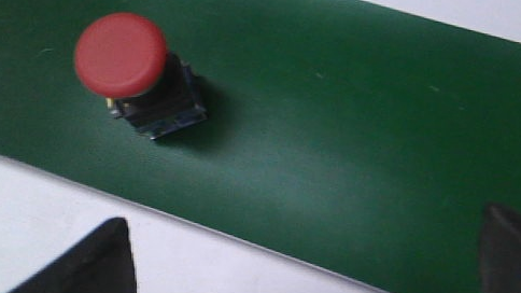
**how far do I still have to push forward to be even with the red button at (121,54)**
105 mm

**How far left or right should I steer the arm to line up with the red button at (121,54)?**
Left by 75 mm

